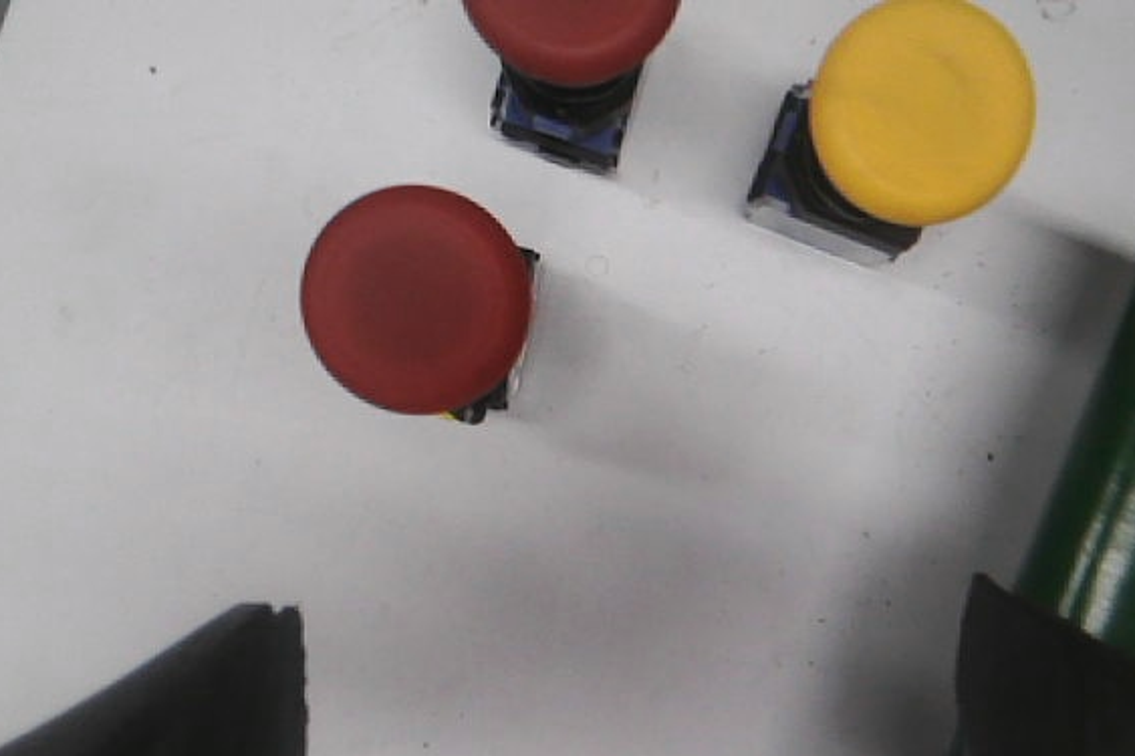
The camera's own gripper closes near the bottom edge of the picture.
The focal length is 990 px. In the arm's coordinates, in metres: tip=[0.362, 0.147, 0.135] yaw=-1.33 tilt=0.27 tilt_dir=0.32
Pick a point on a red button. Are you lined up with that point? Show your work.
Red button: pixel (416, 283)
Where the gripper would land: (631, 531)
Gap right in the picture ≈ -0.038 m
Gap up in the picture ≈ 0.054 m
Picture right, in the arm's axes = (cos(yaw), sin(yaw)) = (cos(-1.33), sin(-1.33)) = (0.238, -0.971)
Picture up, in the arm's axes = (-sin(yaw), cos(yaw)) = (0.971, 0.238)
Move = gap right × picture right + gap up × picture up = -0.038 × (0.238, -0.971) + 0.054 × (0.971, 0.238) = (0.043, 0.050) m
Goal = tip + move = (0.362, 0.147) + (0.043, 0.050) = (0.405, 0.197) m
Distance to move = √(0.043² + 0.050²) = 0.066 m
Lined up (within 0.02 m)? 0.066 ≥ 0.02, so no
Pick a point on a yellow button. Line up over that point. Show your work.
Yellow button: pixel (922, 119)
Where the gripper would land: (631, 531)
Gap right in the picture ≈ 0.046 m
Gap up in the picture ≈ 0.083 m
Picture right, in the arm's axes = (cos(yaw), sin(yaw)) = (cos(-1.33), sin(-1.33)) = (0.238, -0.971)
Picture up, in the arm's axes = (-sin(yaw), cos(yaw)) = (0.971, 0.238)
Move = gap right × picture right + gap up × picture up = 0.046 × (0.238, -0.971) + 0.083 × (0.971, 0.238) = (0.092, -0.025) m
Goal = tip + move = (0.362, 0.147) + (0.092, -0.025) = (0.454, 0.122) m
Distance to move = √(0.092² + (-0.025)²) = 0.095 m
Lined up already (within 0.02 m)? 0.095 ≥ 0.02, so no
